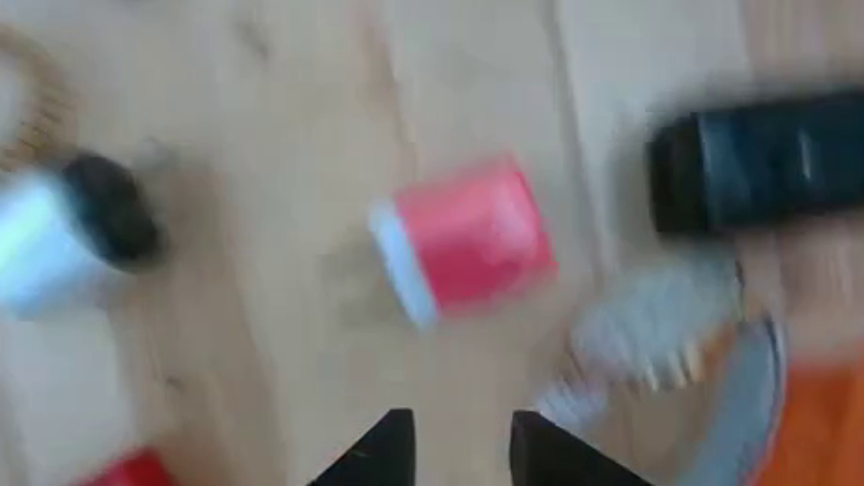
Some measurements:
[request] Which one, the small red-and-white block at (460, 240) or the black rectangular block at (771, 161), is not the rightmost of the two?
[reply] The small red-and-white block.
[request] Of the small red-and-white block at (460, 240) and the black rectangular block at (771, 161), how many sit further right in the photo than the black rectangular block at (771, 161): one or none?
[reply] None.
[request] If the image is revealed gradually from the bottom up, which of the black rectangular block at (771, 161) or the small red-and-white block at (460, 240) appears first?
[reply] The small red-and-white block.
